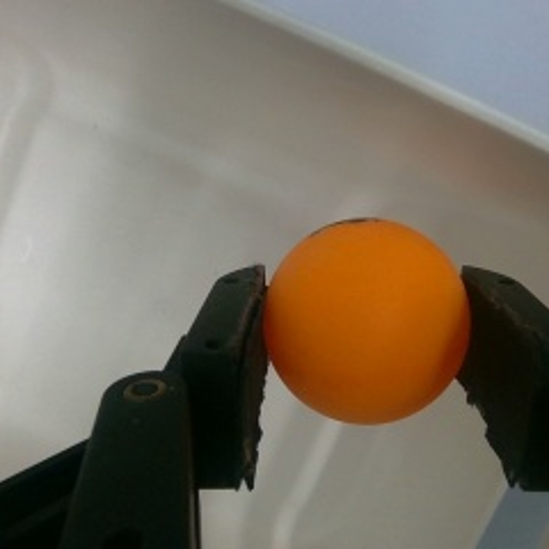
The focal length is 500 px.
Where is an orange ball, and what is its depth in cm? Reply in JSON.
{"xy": [364, 314], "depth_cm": 7.7}
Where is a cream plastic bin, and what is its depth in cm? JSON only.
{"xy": [99, 149], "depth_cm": 22.1}
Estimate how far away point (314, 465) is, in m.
0.228
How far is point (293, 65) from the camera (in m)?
0.216
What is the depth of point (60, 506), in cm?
6.0
